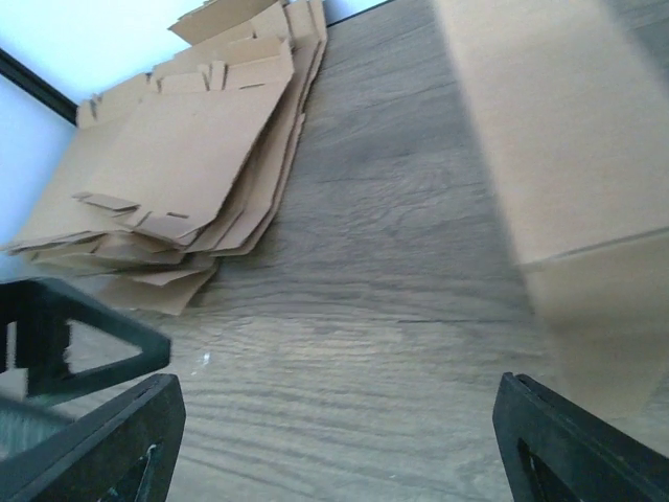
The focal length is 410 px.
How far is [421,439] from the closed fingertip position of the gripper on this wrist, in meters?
0.189

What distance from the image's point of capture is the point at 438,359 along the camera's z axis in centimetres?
27.3

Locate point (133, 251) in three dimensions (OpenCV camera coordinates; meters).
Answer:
(-0.240, 0.001, 0.490)

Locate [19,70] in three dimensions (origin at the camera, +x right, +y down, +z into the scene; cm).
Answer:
(-57.5, -33.1, 74.2)

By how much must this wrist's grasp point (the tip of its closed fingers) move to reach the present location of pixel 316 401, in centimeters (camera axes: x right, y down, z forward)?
(-1.4, 7.7, 20.8)

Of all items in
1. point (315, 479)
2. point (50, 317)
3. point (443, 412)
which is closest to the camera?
point (50, 317)

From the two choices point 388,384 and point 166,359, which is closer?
point 166,359

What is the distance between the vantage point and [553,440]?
0.236 ft

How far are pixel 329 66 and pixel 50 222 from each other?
0.525m

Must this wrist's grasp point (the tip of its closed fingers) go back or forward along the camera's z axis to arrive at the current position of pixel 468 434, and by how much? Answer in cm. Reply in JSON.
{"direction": "forward", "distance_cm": 14.8}

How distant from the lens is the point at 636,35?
12.11 inches

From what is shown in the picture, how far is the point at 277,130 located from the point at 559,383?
371 millimetres

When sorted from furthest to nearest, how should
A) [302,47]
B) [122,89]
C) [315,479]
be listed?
[122,89]
[302,47]
[315,479]

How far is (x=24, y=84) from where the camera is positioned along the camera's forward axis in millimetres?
749

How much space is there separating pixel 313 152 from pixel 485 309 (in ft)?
0.823

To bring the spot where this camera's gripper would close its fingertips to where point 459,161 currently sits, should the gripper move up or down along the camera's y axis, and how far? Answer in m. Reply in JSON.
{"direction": "up", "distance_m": 0.108}

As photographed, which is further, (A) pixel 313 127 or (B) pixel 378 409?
(A) pixel 313 127

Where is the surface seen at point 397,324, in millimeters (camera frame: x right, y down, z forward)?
(48, 54, 299)

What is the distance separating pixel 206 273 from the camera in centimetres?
42.0

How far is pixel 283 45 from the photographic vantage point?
1.551ft

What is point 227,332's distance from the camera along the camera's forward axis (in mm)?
380

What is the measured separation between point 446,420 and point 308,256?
181 millimetres

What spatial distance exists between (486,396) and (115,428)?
0.755 ft

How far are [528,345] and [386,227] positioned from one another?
14.3 cm

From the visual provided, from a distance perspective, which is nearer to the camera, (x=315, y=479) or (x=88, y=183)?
(x=315, y=479)

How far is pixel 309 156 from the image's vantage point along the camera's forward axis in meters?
0.435

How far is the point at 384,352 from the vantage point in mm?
294
